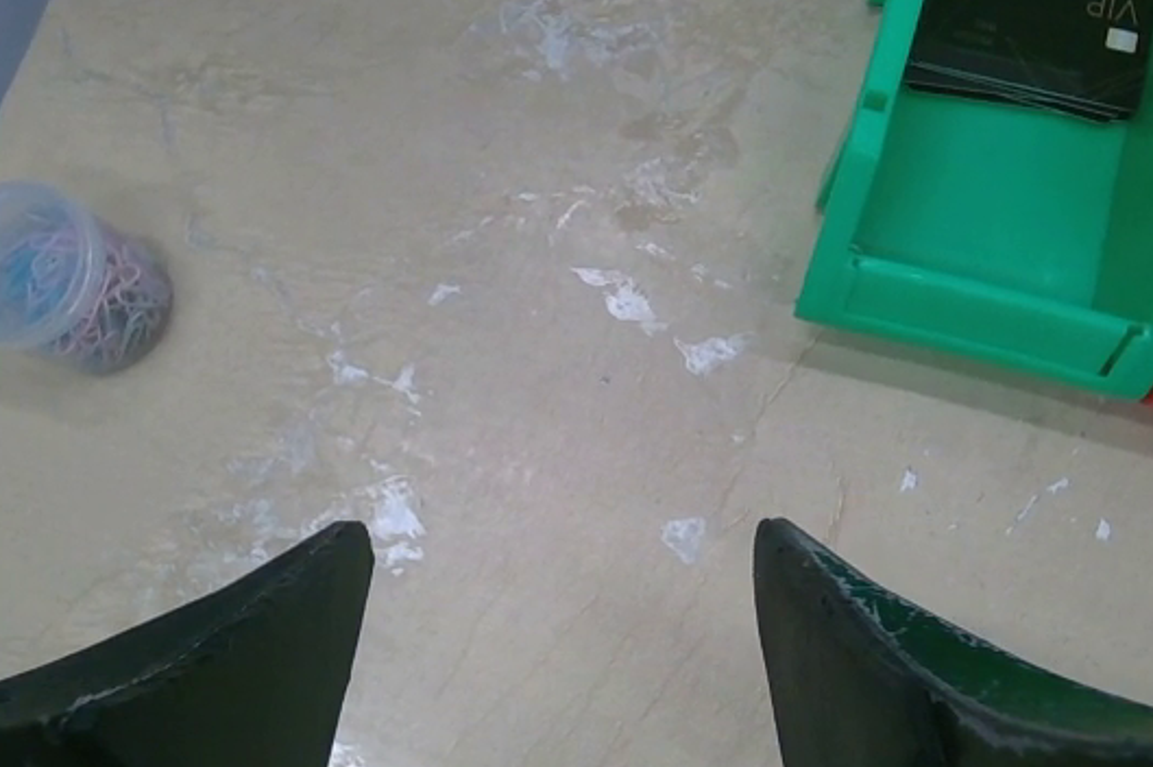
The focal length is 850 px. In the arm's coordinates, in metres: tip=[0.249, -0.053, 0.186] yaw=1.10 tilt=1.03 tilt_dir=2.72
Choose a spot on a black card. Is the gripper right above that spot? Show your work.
Black card: pixel (1014, 29)
Going straight down, the gripper lands at: (614, 556)
Error right in the picture ~ 0.157 m
Error up in the picture ~ 0.199 m
Picture right, in the arm's axes = (cos(yaw), sin(yaw)) = (cos(1.10), sin(1.10)) = (0.454, 0.891)
Picture up, in the arm's axes = (-sin(yaw), cos(yaw)) = (-0.891, 0.454)
Move = error right * picture right + error up * picture up = 0.157 * (0.454, 0.891) + 0.199 * (-0.891, 0.454) = (-0.106, 0.230) m
Target = tip + move = (0.249, -0.053) + (-0.106, 0.230) = (0.143, 0.177) m
Distance to move = sqrt((-0.106)**2 + 0.230**2) = 0.253 m
Lined up (within 0.02 m)? 0.253 >= 0.02, so no
